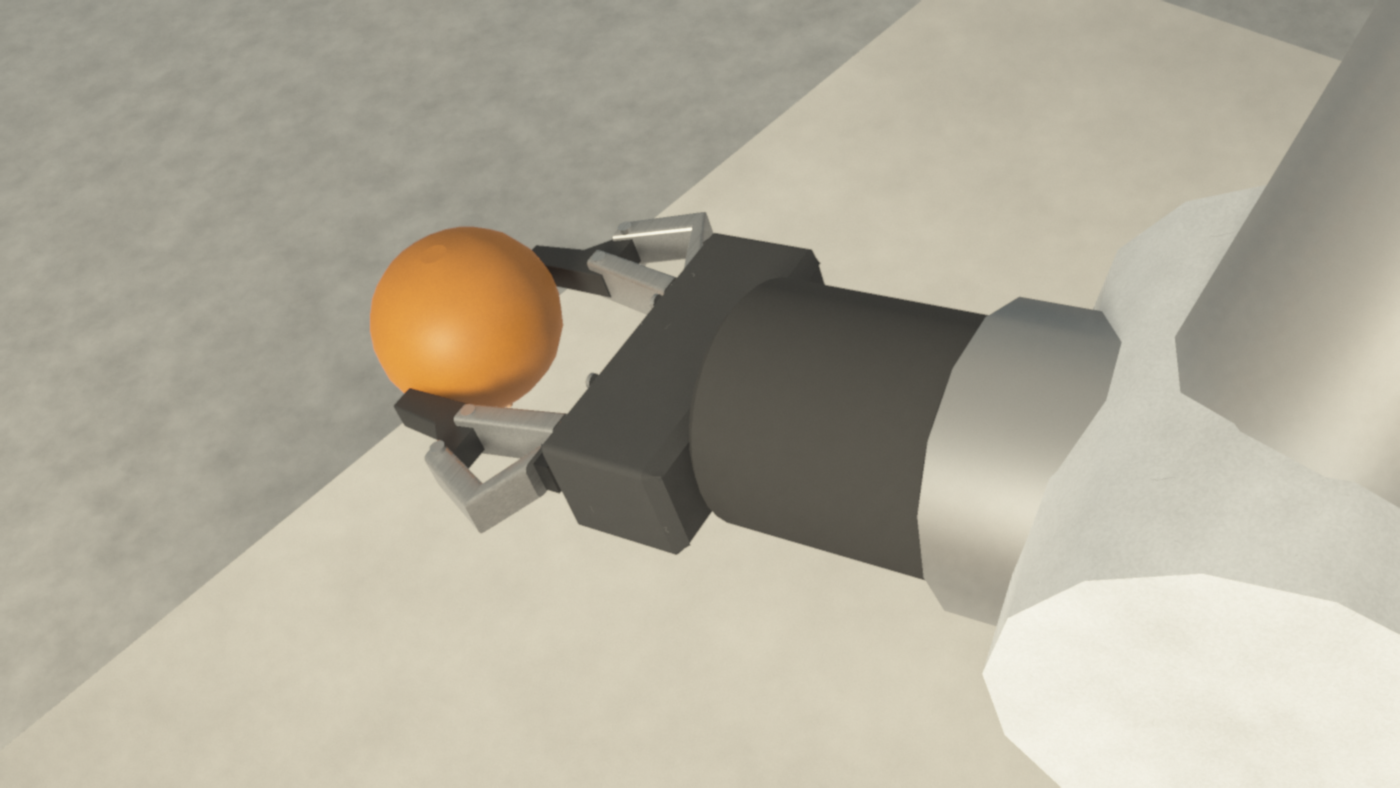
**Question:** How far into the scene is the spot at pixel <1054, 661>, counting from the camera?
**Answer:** 34.1 cm.

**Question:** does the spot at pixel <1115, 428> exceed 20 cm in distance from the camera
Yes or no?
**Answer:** Yes.

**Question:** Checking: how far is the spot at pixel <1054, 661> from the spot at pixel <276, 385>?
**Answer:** 199.5 cm.

